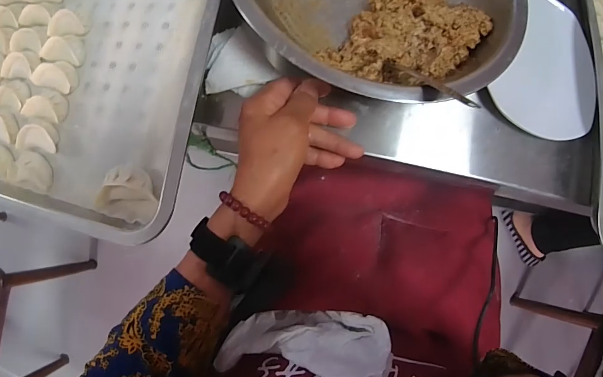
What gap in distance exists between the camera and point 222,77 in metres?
0.34

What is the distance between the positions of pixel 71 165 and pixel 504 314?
3.701 ft

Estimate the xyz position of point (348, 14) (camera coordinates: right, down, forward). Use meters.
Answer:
(0.053, -0.175, 0.367)

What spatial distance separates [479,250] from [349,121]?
231 mm

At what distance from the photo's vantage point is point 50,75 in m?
0.32

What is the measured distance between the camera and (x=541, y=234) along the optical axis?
889 mm

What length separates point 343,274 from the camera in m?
0.39

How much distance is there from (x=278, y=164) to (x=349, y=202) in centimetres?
20.1

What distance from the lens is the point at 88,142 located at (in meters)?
0.33

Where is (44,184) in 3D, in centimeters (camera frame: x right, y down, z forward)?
(-24.4, -0.1, 31.3)

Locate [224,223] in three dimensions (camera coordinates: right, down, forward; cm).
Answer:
(-5.7, 2.6, 28.5)

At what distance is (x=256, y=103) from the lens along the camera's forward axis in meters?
0.30

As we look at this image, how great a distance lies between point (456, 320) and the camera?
364 millimetres

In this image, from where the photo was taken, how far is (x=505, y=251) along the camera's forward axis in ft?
3.03

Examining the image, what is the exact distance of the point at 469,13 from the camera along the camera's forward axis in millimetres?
323
